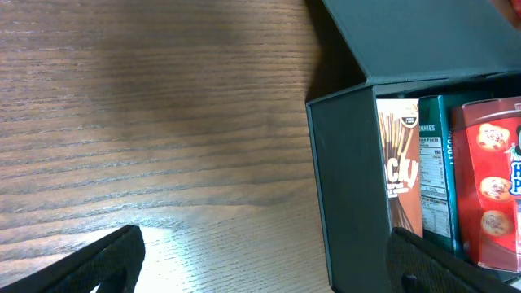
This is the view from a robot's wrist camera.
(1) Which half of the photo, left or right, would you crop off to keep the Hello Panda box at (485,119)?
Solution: left
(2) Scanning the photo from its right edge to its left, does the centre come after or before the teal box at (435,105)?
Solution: after
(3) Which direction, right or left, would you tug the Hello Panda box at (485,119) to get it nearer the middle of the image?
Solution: left
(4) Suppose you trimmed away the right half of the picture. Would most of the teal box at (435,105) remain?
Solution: no
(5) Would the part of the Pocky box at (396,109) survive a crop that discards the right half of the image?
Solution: no
